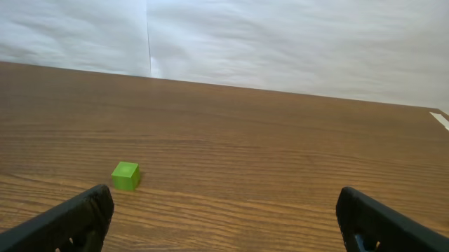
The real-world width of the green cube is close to 3.5 cm.
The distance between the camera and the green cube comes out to 29.3 cm.
